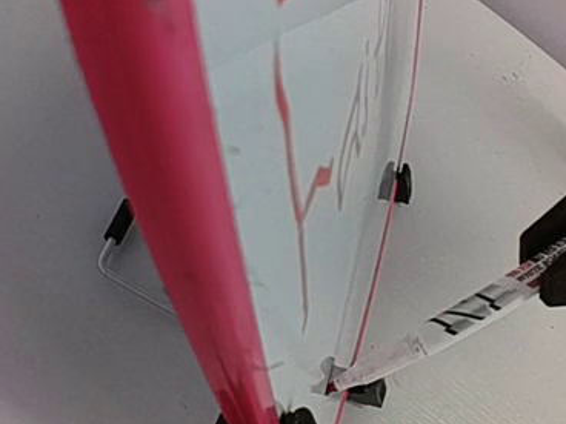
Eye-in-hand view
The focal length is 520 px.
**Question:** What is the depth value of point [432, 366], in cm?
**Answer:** 31.4

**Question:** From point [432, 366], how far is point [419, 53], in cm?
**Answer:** 33.2

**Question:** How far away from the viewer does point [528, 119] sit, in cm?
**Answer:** 51.9

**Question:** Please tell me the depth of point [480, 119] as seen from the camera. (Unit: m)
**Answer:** 0.484

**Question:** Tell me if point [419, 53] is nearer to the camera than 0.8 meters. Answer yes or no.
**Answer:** yes

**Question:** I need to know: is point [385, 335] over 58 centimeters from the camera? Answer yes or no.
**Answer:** no

